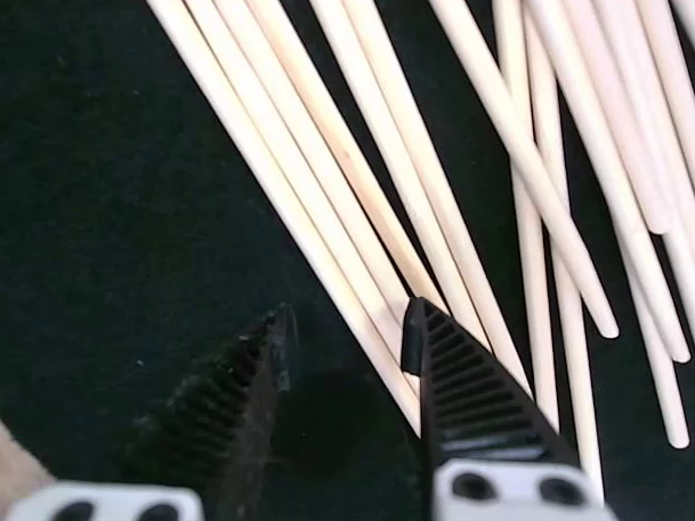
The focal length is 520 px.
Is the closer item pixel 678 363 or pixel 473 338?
pixel 473 338

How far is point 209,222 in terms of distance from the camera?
11.8 cm

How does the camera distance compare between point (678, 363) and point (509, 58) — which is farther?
point (678, 363)

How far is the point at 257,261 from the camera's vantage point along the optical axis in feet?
0.405

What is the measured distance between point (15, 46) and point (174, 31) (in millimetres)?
30

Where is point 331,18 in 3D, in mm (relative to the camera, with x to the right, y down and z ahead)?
(-3, -50, 107)

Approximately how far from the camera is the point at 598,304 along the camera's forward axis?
0.145 meters

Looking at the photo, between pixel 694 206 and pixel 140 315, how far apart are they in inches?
5.71

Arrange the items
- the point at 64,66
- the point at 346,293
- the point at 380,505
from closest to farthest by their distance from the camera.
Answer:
the point at 64,66
the point at 346,293
the point at 380,505

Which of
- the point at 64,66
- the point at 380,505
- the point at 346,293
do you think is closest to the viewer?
the point at 64,66

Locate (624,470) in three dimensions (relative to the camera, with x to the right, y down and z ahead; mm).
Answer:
(95, 72, 181)

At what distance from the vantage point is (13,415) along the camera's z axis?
0.124m

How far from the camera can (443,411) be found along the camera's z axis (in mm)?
94

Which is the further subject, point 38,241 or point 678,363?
point 678,363

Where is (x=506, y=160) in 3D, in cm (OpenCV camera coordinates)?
(3.9, -2.5, 12.8)

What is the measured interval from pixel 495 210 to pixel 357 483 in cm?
8.9

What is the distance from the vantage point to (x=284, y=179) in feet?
0.384

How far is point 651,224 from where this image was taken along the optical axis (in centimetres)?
13.8

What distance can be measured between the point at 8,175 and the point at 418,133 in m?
0.088

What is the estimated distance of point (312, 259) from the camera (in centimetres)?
12.5

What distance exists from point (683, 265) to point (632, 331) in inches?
0.96

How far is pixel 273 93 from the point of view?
11.0cm

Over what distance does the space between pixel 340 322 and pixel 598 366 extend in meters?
0.084
